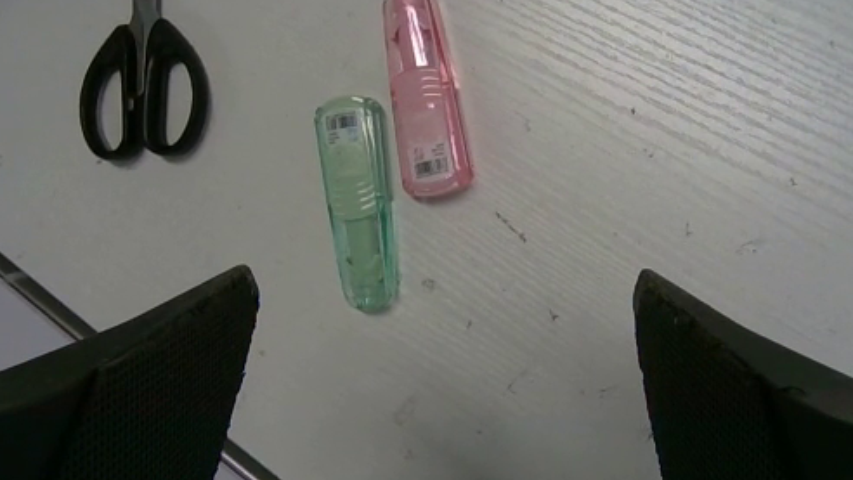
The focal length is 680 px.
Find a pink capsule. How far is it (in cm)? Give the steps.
Position in the image: (434, 162)
Edges: (393, 95), (455, 84)
Size in the image = √((455 - 393)² + (95 - 84)²) = 63 px
Real size ≈ 2.4 cm
Distance from the camera = focal length × real size / size in the image = 680 × 2.4 / 63 = 25.9 cm
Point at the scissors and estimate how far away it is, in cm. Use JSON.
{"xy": [146, 49], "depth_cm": 30.0}
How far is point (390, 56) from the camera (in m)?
0.268
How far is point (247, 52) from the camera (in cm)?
29.4
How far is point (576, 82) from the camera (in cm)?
25.6
